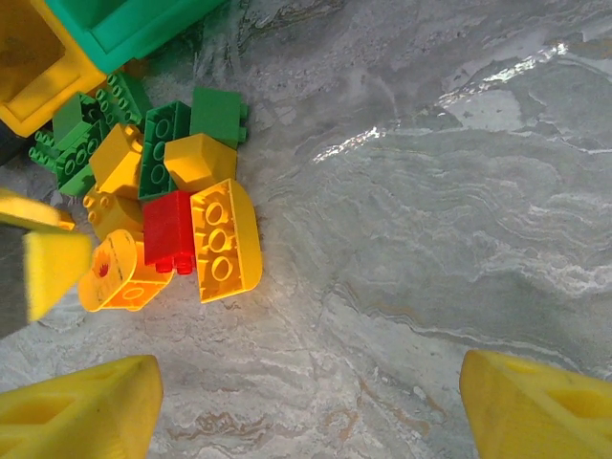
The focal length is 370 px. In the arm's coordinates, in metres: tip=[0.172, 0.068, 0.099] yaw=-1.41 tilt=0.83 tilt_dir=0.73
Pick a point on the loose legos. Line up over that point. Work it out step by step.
Loose legos: pixel (167, 206)
Going straight down, the gripper lands at: (410, 345)
Offset right in the image: about -0.126 m
Offset up in the image: about 0.077 m
Image right, in the arm's axes = (cos(yaw), sin(yaw)) = (cos(-1.41), sin(-1.41)) = (0.160, -0.987)
Image up, in the arm's axes = (-sin(yaw), cos(yaw)) = (0.987, 0.160)
Move = offset right * image right + offset up * image up = -0.126 * (0.160, -0.987) + 0.077 * (0.987, 0.160) = (0.056, 0.137) m
New position = tip + move = (0.172, 0.068) + (0.056, 0.137) = (0.228, 0.205) m
Distance to move = sqrt(0.056^2 + 0.137^2) = 0.148 m
Lined up before moving (within 0.02 m)? 0.148 >= 0.02, so no
